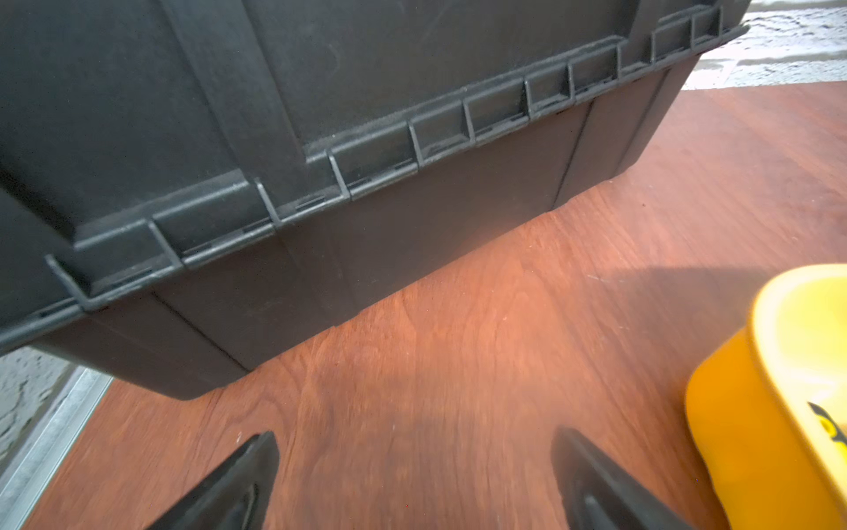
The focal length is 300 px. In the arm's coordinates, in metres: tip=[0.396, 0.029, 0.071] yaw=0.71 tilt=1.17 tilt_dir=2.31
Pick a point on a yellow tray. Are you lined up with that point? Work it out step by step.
Yellow tray: at (766, 442)
Going straight down, the gripper lands at: (429, 472)
Error right in the image ~ 0.116 m
Error up in the image ~ -0.002 m
Image right, in the arm's axes = (cos(yaw), sin(yaw)) = (cos(0.71), sin(0.71)) = (0.758, 0.652)
Image up, in the arm's axes = (-sin(yaw), cos(yaw)) = (-0.652, 0.758)
Move = error right * image right + error up * image up = 0.116 * (0.758, 0.652) + (-0.002) * (-0.652, 0.758) = (0.089, 0.074) m
Target = tip + move = (0.396, 0.029) + (0.089, 0.074) = (0.485, 0.103) m
Distance to move = sqrt(0.089**2 + 0.074**2) = 0.116 m
Lined up (within 0.02 m)? 0.116 >= 0.02, so no
